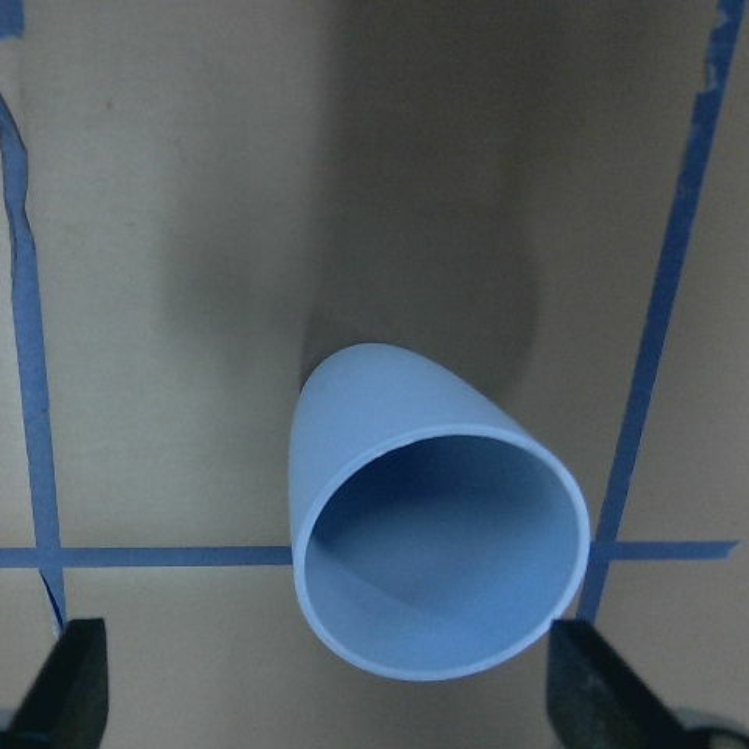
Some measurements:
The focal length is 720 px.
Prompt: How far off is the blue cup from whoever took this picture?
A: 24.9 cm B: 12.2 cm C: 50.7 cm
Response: A

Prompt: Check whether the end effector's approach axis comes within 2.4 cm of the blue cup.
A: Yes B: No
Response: B

